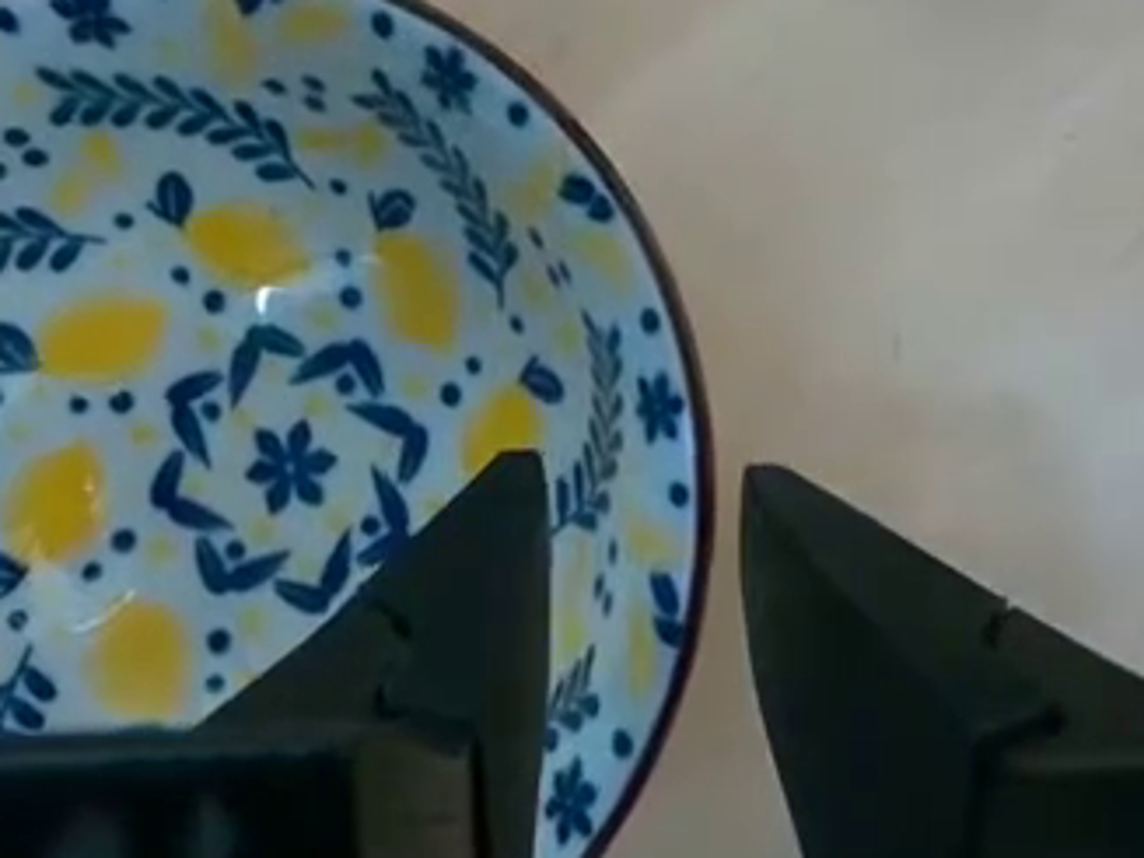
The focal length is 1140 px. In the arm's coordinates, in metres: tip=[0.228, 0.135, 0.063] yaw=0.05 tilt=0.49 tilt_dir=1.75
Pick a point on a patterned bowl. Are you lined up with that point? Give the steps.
Patterned bowl: pixel (180, 260)
Spot straight below the gripper: (657, 504)
Offset right in the image ≈ -0.066 m
Offset up in the image ≈ 0.033 m
Image right, in the arm's axes = (cos(yaw), sin(yaw)) = (cos(0.05), sin(0.05)) = (0.999, 0.050)
Image up, in the arm's axes = (-sin(yaw), cos(yaw)) = (-0.050, 0.999)
Move = offset right × image right + offset up × image up = -0.066 × (0.999, 0.050) + 0.033 × (-0.050, 0.999) = (-0.068, 0.030) m
Target = tip + move = (0.228, 0.135) + (-0.068, 0.030) = (0.160, 0.165) m
Distance to move = √((-0.068)² + 0.030²) = 0.074 m
Lined up (within 0.02 m)? 0.074 ≥ 0.02, so no
